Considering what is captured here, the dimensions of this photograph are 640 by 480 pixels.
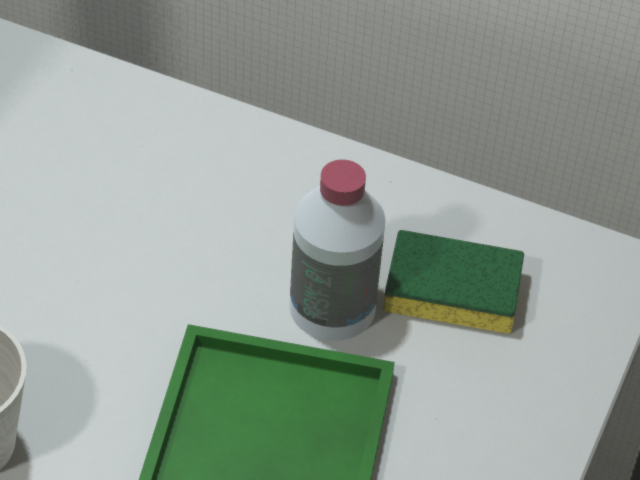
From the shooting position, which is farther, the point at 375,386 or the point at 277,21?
the point at 277,21

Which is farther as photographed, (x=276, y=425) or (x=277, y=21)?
(x=277, y=21)

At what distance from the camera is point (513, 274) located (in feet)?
4.092

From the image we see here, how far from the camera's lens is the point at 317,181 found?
4.376 ft

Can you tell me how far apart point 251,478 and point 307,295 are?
13.6 centimetres

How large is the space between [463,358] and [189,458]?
0.686 feet

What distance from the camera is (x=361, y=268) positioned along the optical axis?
3.870ft

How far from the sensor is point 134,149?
134.7 centimetres

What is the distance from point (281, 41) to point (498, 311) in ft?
1.410

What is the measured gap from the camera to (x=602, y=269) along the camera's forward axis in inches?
50.71

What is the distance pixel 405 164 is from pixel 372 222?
0.629 ft

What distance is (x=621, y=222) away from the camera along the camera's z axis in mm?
1533

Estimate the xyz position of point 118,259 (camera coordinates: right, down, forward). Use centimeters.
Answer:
(-14.7, 1.4, 127.2)

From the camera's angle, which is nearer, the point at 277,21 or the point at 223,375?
the point at 223,375

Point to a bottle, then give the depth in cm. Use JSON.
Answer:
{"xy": [336, 255], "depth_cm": 116.4}

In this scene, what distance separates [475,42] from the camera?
1.459 meters

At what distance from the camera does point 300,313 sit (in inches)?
48.26

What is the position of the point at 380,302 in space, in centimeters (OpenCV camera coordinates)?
(4.4, 4.5, 125.7)
